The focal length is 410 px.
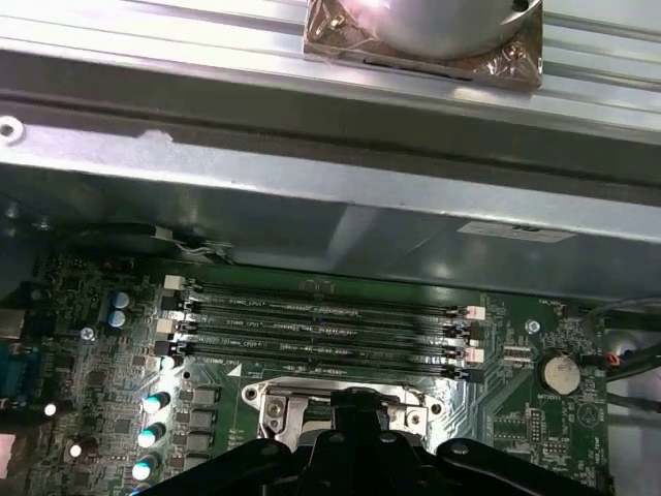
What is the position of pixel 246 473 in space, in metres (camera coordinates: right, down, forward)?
(-0.020, 0.053, 0.097)

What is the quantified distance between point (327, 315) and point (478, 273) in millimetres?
78

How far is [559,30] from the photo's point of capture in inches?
11.28

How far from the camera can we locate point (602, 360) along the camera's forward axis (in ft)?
0.708

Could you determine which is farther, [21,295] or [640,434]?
[640,434]

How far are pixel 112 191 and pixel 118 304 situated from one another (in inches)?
3.53

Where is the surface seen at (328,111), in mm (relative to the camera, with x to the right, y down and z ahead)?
(0, -25, 71)

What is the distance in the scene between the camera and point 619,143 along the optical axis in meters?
0.075

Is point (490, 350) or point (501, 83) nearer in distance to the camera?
point (490, 350)

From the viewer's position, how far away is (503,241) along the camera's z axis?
13.1cm

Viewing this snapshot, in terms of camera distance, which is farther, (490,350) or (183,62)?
(183,62)

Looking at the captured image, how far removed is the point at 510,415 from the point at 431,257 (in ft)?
0.375

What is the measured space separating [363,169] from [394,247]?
0.285 ft

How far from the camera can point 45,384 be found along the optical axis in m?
0.196

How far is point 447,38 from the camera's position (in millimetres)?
251

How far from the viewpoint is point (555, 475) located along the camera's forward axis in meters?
0.096

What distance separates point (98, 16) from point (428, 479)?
1.008 feet

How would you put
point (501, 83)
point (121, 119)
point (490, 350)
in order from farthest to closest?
point (501, 83)
point (490, 350)
point (121, 119)

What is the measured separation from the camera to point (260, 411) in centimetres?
19.9

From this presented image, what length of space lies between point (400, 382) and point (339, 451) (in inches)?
4.42

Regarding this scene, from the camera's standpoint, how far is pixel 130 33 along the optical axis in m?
0.252

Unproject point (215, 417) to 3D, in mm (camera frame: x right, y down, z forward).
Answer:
(-57, 81, 200)

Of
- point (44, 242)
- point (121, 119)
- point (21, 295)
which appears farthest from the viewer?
point (21, 295)
